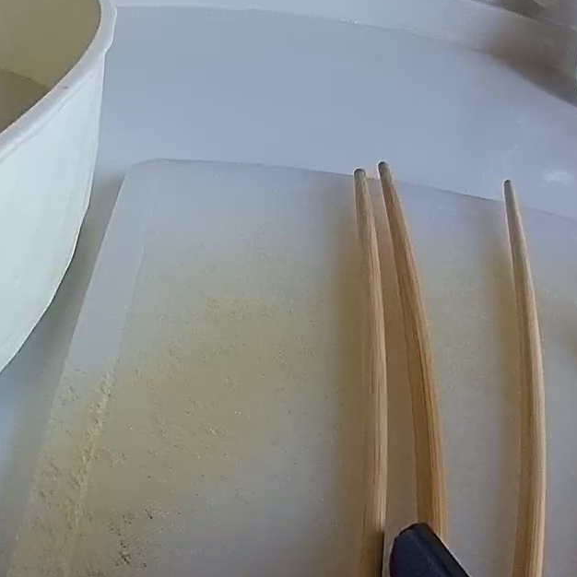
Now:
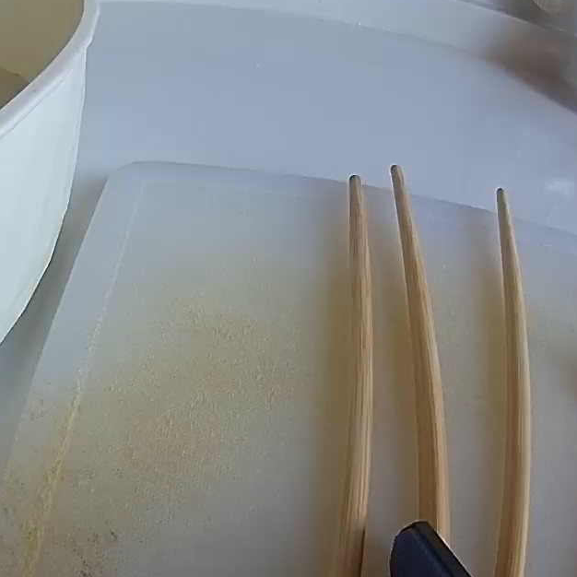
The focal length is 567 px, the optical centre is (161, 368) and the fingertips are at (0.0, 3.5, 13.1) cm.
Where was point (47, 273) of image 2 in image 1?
[71, 266]
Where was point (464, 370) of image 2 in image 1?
[477, 349]
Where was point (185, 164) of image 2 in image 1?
[199, 161]
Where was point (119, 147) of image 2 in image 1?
[136, 144]
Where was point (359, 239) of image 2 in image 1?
[367, 229]
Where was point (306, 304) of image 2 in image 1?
[320, 291]
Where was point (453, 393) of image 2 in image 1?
[467, 371]
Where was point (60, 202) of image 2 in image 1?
[82, 199]
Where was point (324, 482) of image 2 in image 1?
[348, 459]
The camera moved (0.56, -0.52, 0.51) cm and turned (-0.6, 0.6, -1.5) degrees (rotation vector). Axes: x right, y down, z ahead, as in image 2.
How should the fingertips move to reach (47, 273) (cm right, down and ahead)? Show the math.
In image 1: (71, 266)
Lens distortion: too large to triangulate
Depth ≈ 17.5 cm
Right of the camera = (x − centre x) × depth ÷ focal length = (47 − 161) × 17.5 ÷ 567 = -3.5 cm
Down from the camera = (y − centre y) × depth ÷ focal length = (273 − 368) × 17.5 ÷ 567 = -2.9 cm
From the fingertips = (right, down, depth) − fingertips = (-3.5, -2.9, 17.5) − (0.0, 3.5, 13.1) = (-3.5, -6.4, 4.4) cm
Would the fingertips close on that exact spot? no
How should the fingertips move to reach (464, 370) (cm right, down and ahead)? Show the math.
In image 1: (477, 349)
Lens distortion: too large to triangulate
Depth ≈ 14.4 cm
Right of the camera ≈ 8.6 cm
Down from the camera ≈ 0.1 cm
From the fingertips = (right, down, depth) − fingertips = (8.6, 0.1, 14.4) − (0.0, 3.5, 13.1) = (8.6, -3.4, 1.3) cm
Would the fingertips close on that exact spot? no
